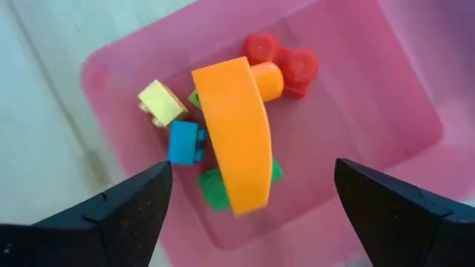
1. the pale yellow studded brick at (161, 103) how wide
Around 2.3 cm
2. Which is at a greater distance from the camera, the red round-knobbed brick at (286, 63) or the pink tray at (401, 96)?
The pink tray
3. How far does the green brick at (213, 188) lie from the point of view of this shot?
Around 17.7 cm
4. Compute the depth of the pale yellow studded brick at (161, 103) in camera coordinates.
Around 18.2 cm
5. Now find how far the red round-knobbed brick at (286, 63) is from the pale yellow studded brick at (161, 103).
Around 9.9 cm
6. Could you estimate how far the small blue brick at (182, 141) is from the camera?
Around 18.0 cm
